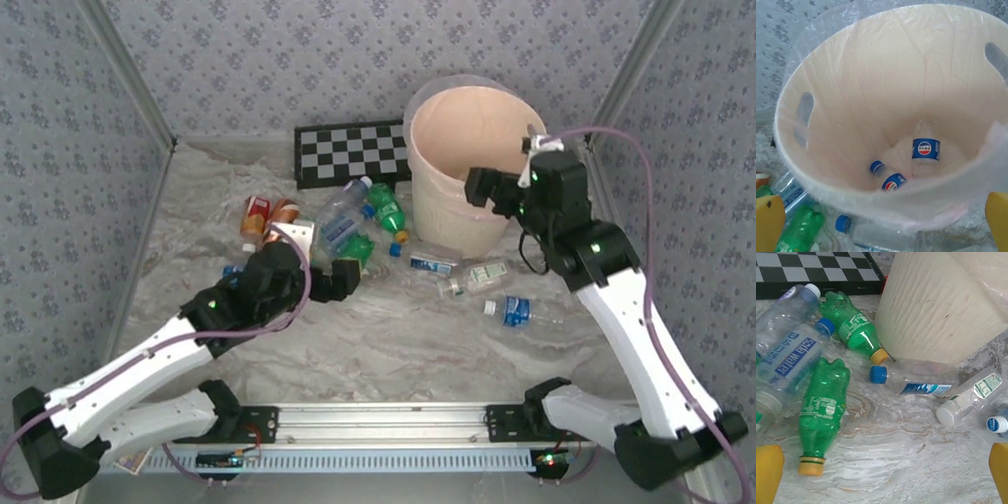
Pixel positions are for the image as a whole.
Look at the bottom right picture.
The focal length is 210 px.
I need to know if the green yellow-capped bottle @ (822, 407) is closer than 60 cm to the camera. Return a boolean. True
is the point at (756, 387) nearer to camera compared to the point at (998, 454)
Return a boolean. False
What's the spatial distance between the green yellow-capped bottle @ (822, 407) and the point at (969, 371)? About 36.2 cm.
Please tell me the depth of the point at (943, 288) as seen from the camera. About 26.7 cm.
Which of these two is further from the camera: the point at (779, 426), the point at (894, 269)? The point at (894, 269).
